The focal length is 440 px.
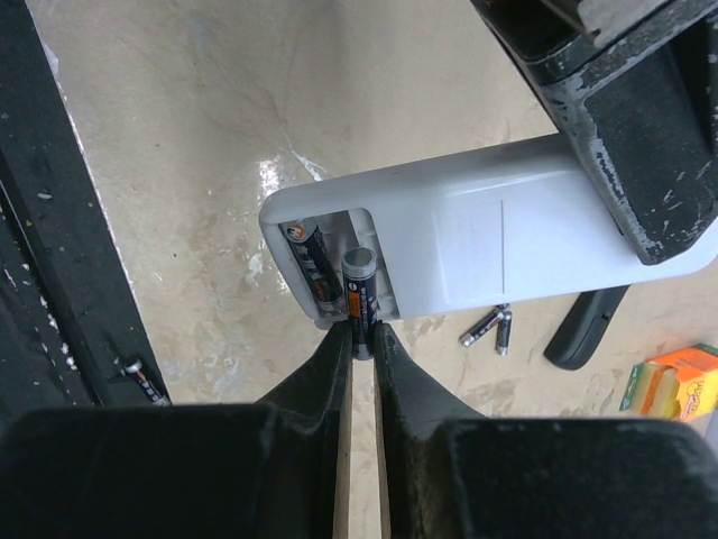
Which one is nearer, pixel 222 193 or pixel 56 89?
pixel 56 89

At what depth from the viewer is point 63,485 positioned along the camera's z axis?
0.099 feet

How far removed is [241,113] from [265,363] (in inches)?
6.48

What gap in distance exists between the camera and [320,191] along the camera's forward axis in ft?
0.40

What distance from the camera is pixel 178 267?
0.26 meters

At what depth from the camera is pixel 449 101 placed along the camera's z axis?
0.952 ft

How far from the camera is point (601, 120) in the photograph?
77 mm

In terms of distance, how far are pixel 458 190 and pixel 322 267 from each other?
4.7cm

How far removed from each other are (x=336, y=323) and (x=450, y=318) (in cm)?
24.3

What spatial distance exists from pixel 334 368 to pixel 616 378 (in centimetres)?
52.2

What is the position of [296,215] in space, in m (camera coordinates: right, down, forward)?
(-0.019, -0.017, 0.120)

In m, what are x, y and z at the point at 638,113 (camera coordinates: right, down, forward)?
(0.051, -0.031, 0.082)

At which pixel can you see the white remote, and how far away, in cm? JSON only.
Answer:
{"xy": [494, 241], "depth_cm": 12.4}

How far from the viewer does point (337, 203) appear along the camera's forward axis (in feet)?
0.39

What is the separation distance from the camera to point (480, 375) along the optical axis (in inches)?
16.12

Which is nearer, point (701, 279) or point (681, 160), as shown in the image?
point (681, 160)

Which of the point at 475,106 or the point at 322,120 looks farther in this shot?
the point at 475,106

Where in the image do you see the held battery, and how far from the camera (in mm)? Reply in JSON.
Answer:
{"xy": [359, 286], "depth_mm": 127}

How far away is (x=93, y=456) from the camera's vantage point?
0.103ft
